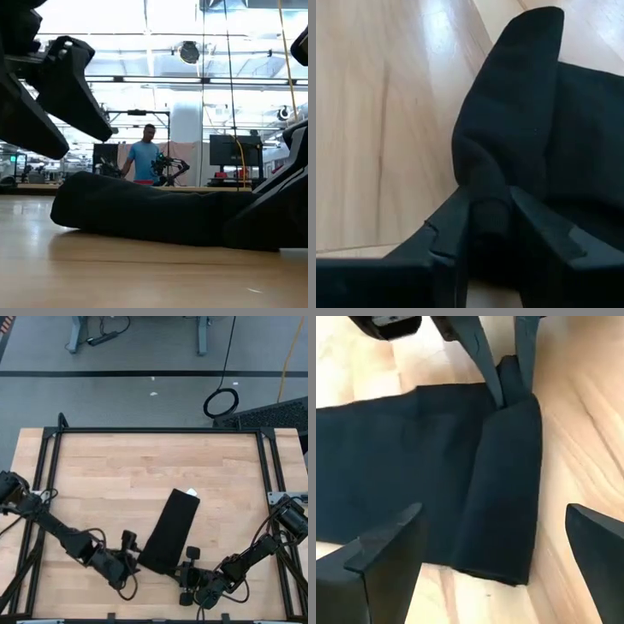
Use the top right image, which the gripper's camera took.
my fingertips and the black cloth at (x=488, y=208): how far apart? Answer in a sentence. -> The gap is 0.021 m.
